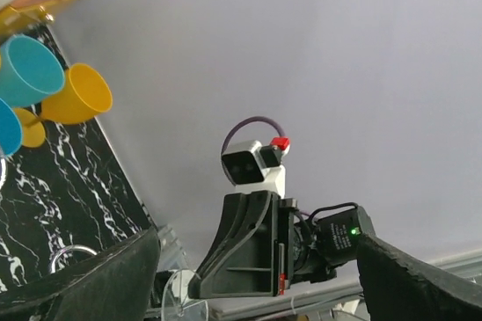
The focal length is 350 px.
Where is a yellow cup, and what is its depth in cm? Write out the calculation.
Location: (85, 96)
Edge pixels: (62, 123), (100, 74)
Span in the image = sqrt((100 - 62)**2 + (123 - 74)**2) = 62 px
Actual span ~ 10.3 cm
Depth = focal length * actual span / span in the image = 350 * 10.3 / 62 = 58.1 cm
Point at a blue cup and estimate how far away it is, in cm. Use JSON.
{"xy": [17, 78], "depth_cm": 43.2}
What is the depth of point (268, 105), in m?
0.73
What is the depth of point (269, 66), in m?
0.70
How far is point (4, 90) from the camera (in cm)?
44.3
